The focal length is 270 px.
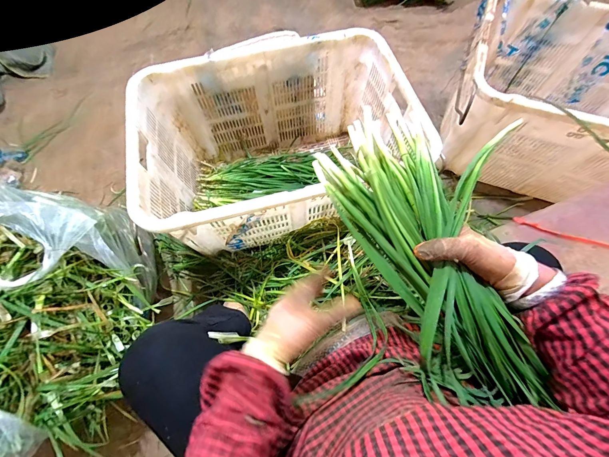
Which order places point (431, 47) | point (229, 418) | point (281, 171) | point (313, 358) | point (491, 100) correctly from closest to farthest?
1. point (229, 418)
2. point (313, 358)
3. point (491, 100)
4. point (281, 171)
5. point (431, 47)

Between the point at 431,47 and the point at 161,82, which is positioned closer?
the point at 161,82

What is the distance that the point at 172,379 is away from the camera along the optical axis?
1.352 ft

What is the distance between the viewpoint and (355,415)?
335mm

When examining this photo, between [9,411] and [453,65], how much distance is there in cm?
174.5

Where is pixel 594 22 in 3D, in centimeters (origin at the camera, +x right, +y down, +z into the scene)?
(95.6, -67.9, 90.4)

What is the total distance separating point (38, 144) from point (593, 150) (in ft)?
6.04

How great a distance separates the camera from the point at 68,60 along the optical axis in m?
1.24

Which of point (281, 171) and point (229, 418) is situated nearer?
point (229, 418)

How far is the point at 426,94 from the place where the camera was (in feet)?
4.17

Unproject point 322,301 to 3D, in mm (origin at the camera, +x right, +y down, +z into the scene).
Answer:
(42, 174, 651)

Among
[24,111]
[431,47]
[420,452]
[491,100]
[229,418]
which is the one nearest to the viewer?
[420,452]

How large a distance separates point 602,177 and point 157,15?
2.00m

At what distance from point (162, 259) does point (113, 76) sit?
923 mm

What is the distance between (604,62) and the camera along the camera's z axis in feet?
3.23

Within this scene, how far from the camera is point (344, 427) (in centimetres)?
33.1

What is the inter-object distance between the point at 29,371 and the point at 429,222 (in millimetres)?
704

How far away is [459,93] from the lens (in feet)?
2.77

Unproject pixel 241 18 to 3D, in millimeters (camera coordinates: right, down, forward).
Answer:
(-330, -1092, 1430)

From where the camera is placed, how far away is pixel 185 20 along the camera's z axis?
139.6 centimetres

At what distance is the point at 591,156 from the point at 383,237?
0.82 metres

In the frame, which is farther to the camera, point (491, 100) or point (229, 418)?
point (491, 100)

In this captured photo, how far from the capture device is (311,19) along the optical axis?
1.45 metres
